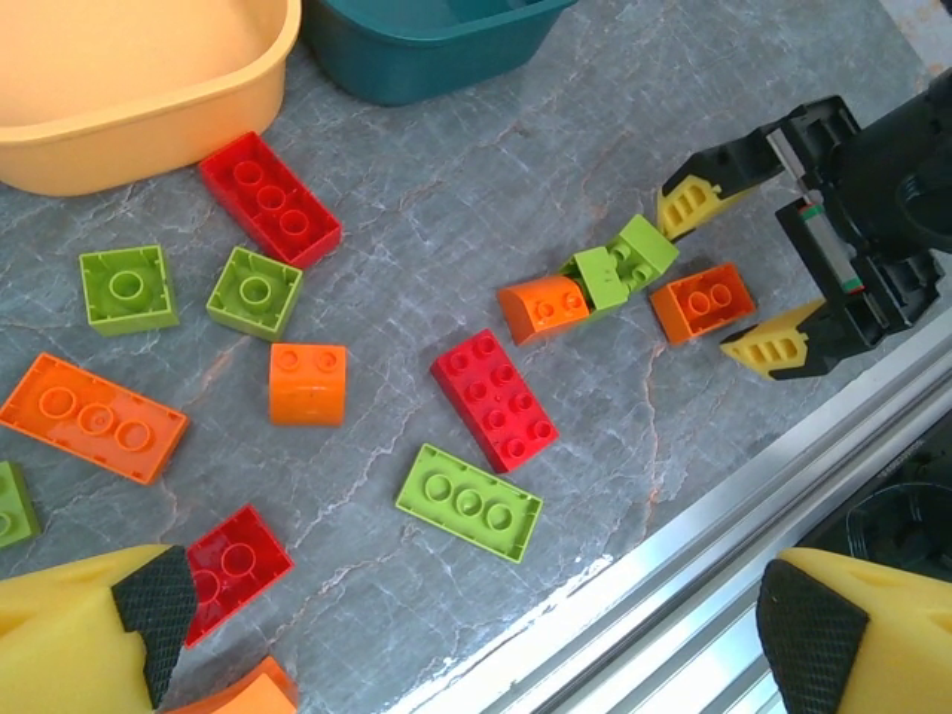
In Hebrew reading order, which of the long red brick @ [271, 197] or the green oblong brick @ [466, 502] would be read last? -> the long red brick
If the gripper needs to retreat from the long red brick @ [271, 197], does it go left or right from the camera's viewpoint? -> right
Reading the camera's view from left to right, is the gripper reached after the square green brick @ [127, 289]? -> yes
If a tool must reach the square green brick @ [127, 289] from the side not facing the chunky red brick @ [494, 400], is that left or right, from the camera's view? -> left
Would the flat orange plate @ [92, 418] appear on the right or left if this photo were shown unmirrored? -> left
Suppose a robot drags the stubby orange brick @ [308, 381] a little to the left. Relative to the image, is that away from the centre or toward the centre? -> away from the centre
